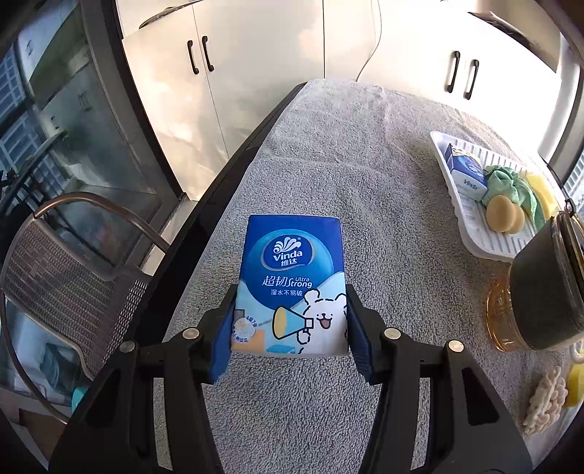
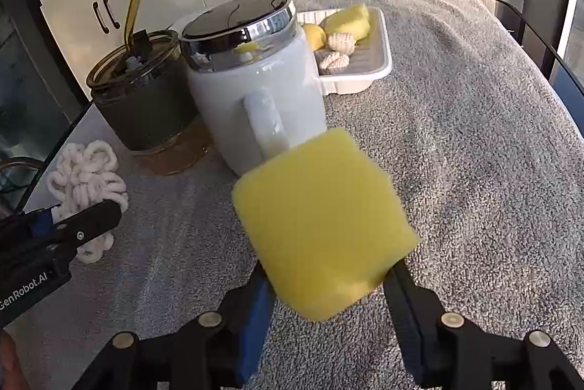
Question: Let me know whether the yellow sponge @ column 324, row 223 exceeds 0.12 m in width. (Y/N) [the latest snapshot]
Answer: N

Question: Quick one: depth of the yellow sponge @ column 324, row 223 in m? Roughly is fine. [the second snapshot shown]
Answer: 0.11 m

